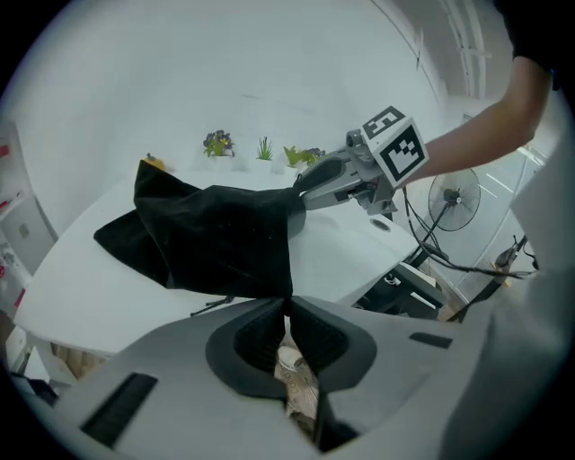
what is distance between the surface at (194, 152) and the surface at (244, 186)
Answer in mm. 295
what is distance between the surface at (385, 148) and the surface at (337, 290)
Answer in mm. 174
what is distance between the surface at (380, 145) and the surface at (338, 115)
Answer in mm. 703
